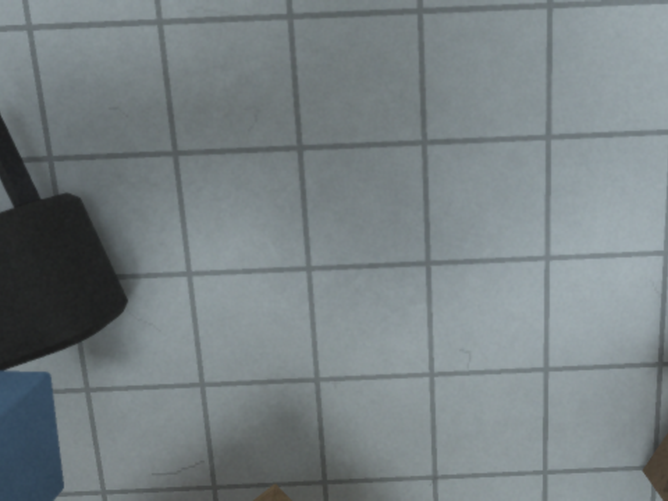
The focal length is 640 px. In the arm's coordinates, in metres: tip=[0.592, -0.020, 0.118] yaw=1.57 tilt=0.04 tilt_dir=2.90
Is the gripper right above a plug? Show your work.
Plug: pixel (24, 267)
Where the gripper would land: (384, 369)
Gap right in the image: about -0.059 m
Gap up in the image: about 0.026 m
Image right, in the arm's axes = (cos(yaw), sin(yaw)) = (cos(1.57), sin(1.57)) = (0.001, 1.000)
Image up, in the arm's axes = (-sin(yaw), cos(yaw)) = (-1.000, 0.001)
Move = gap right * image right + gap up * image up = -0.059 * (0.001, 1.000) + 0.026 * (-1.000, 0.001) = (-0.026, -0.059) m
New position = tip + move = (0.592, -0.020) + (-0.026, -0.059) = (0.566, -0.079) m
Length of the move = sqrt((-0.026)^2 + (-0.059)^2) = 0.064 m
Lined up (within 0.02 m)? 0.064 >= 0.02, so no
